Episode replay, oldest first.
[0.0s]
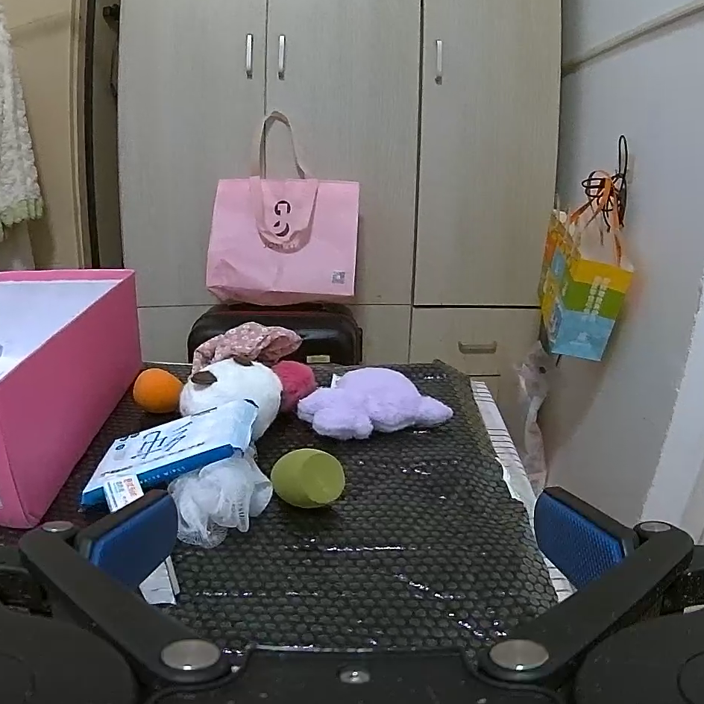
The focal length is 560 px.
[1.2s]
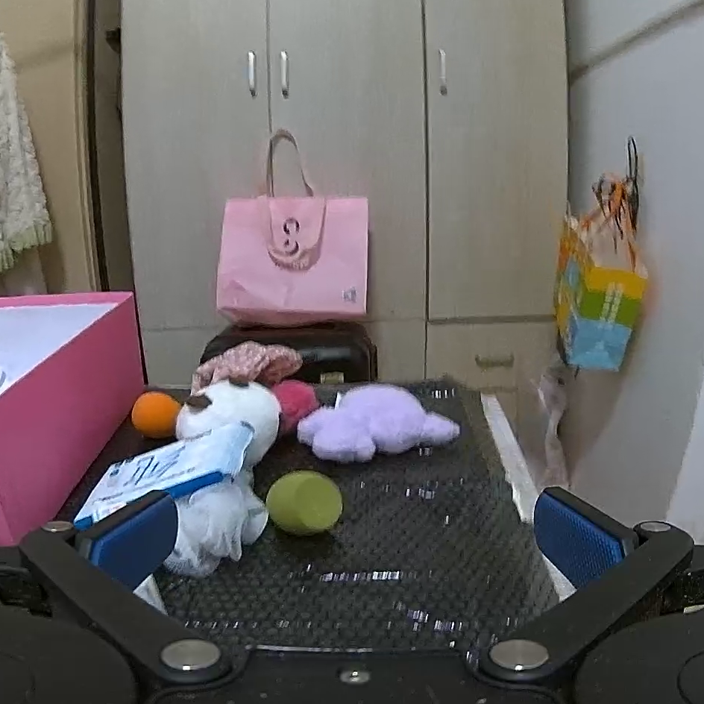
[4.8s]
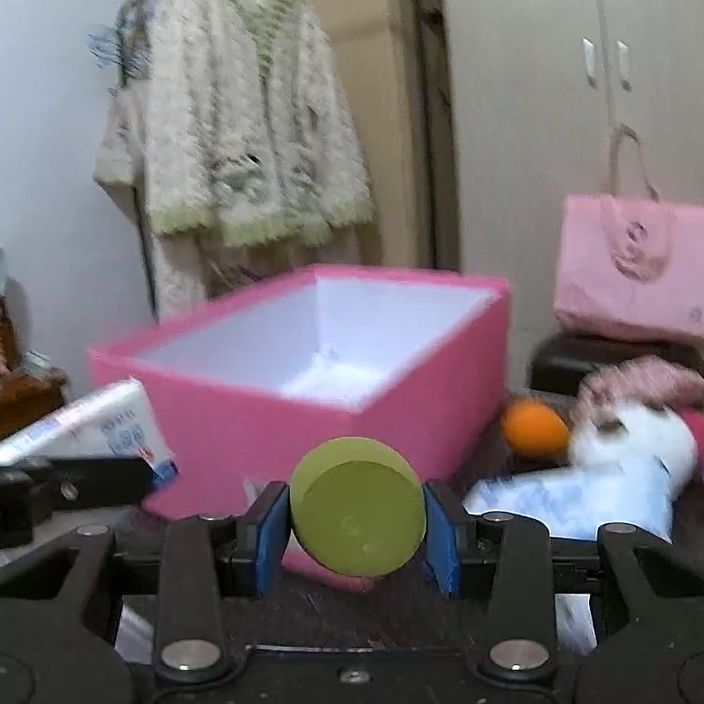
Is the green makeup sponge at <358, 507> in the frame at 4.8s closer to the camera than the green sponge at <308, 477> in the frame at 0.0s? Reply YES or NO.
YES
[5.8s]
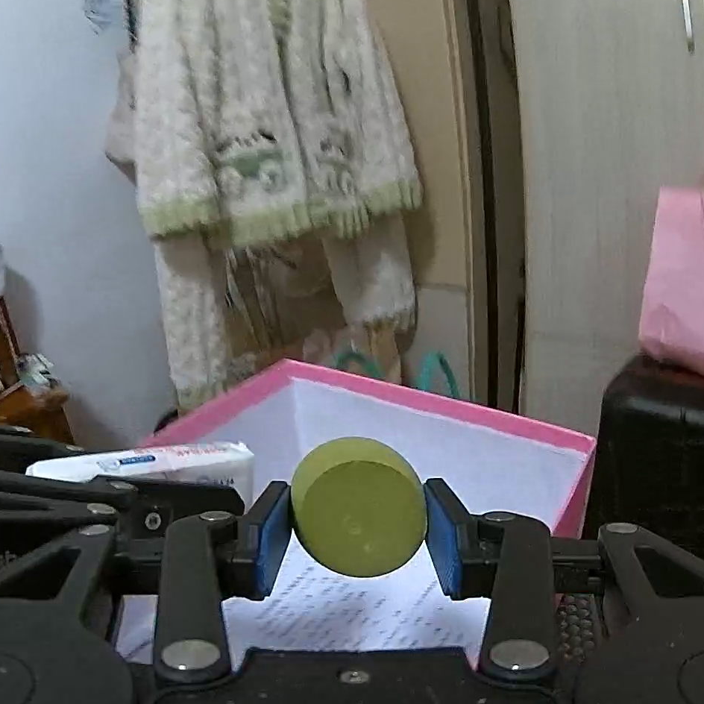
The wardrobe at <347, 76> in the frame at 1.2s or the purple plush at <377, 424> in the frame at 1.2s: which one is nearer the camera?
the purple plush
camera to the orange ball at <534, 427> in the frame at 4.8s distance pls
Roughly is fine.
around 39 cm
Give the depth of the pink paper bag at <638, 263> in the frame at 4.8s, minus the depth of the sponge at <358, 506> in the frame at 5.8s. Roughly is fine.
81 cm
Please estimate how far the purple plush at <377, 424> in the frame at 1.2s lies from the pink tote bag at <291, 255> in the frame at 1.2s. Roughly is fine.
around 77 cm
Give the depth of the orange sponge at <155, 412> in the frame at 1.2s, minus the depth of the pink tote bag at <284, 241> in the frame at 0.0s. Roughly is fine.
-67 cm
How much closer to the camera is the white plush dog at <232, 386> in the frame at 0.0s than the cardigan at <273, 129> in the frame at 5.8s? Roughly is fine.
47 cm
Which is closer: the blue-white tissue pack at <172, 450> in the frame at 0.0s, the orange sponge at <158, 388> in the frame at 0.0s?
the blue-white tissue pack
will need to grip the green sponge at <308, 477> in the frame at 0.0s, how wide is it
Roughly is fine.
around 5 cm
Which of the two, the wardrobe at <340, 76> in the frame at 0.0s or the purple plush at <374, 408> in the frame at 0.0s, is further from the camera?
the wardrobe
